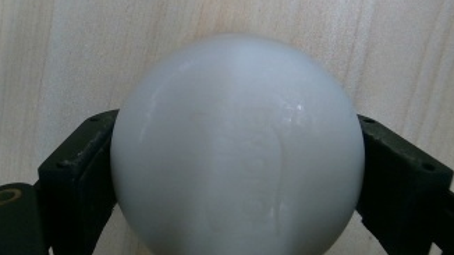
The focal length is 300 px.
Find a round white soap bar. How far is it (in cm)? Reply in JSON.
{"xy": [238, 149], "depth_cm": 6.6}
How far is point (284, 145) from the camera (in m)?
0.066
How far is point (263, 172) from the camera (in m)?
0.066
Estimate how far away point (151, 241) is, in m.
0.073
